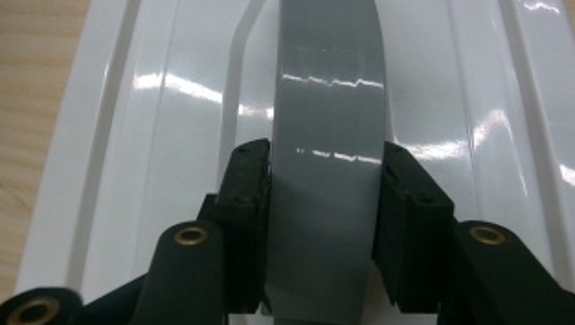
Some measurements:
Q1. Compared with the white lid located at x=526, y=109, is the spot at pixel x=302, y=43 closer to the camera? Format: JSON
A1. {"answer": true}

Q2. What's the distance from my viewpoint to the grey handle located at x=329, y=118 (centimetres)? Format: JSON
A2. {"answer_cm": 8.4}

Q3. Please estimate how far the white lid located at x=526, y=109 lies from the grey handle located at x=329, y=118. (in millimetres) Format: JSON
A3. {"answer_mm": 86}

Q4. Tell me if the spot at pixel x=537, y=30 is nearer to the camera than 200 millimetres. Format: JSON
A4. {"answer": true}

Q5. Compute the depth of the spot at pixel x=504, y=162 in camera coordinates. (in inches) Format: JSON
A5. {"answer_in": 5.0}

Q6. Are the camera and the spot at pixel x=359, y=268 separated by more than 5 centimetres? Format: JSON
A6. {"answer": true}

